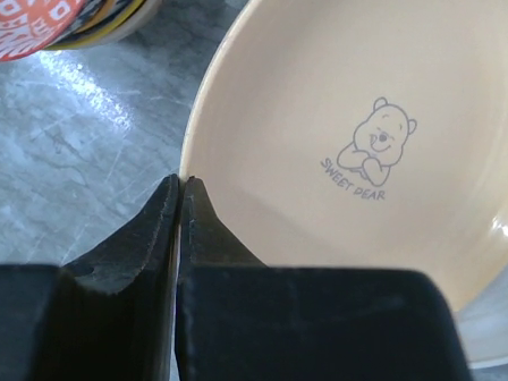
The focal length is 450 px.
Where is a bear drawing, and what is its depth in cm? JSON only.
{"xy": [374, 150], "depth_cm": 18.8}
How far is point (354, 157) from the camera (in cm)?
18.5
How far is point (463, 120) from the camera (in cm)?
19.8
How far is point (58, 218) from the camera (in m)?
0.320
